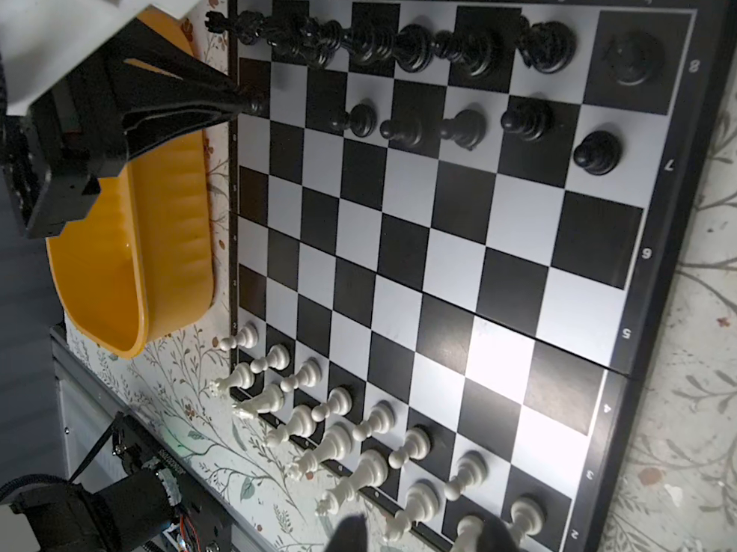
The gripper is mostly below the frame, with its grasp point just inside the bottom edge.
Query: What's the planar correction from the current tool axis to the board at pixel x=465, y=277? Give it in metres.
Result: right: 0.023 / down: 0.030
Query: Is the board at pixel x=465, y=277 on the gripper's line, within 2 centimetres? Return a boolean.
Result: false
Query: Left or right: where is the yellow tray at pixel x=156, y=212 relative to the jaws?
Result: left
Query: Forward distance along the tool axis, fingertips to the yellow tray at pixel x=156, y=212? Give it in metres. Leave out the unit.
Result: 0.265
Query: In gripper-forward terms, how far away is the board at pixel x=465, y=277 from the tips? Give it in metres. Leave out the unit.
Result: 0.152
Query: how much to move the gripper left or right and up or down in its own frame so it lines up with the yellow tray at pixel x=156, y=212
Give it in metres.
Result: left: 0.180 / down: 0.042
